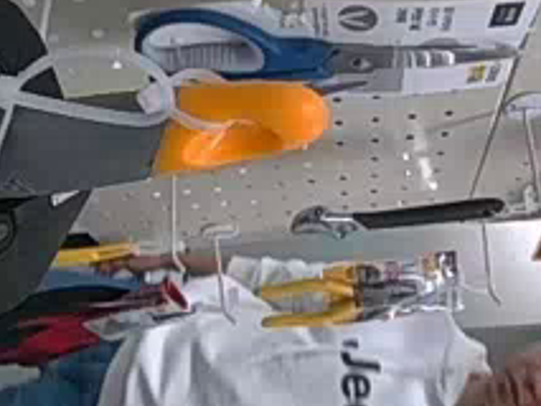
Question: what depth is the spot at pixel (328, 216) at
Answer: 15.0 inches

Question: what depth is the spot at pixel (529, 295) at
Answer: 106.5 inches

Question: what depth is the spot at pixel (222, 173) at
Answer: 19.5 inches

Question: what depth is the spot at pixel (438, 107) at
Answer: 16.2 inches

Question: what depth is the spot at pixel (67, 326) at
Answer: 21.4 inches

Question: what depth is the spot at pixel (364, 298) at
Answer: 21.1 inches

